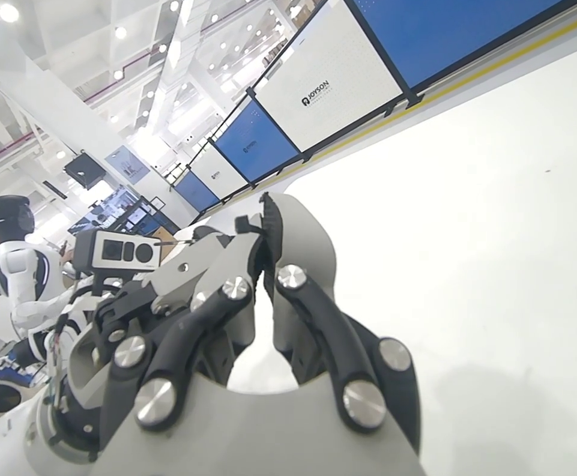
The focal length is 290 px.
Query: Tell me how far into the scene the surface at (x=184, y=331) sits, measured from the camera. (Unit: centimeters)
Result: 8 cm.
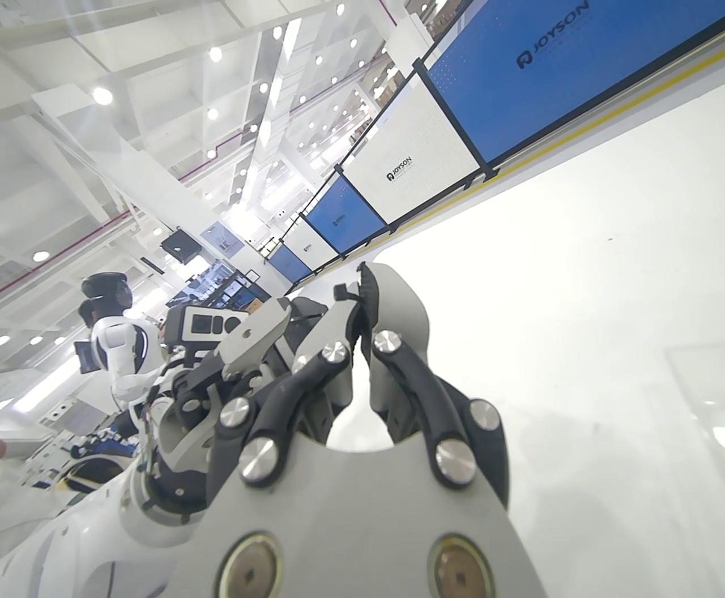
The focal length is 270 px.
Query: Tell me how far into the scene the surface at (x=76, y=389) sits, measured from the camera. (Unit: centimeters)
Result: 434 cm.
